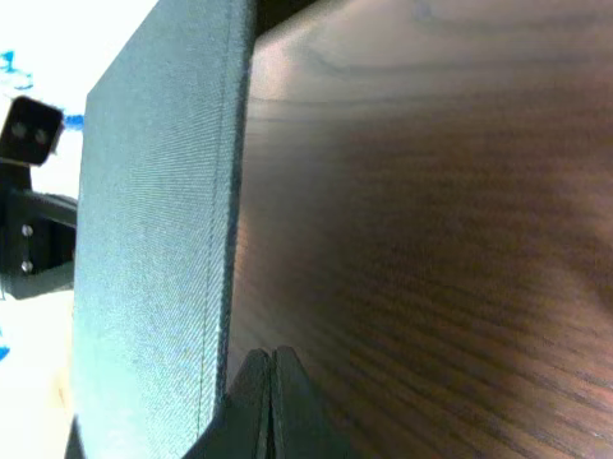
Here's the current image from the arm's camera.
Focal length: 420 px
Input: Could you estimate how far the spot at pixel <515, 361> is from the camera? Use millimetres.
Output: 130 mm
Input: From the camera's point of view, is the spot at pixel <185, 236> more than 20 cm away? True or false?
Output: false
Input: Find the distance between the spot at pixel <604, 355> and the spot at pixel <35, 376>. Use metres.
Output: 1.024 m
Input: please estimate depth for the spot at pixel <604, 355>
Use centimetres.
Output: 11.4 cm
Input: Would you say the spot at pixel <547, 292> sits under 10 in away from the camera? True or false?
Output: true
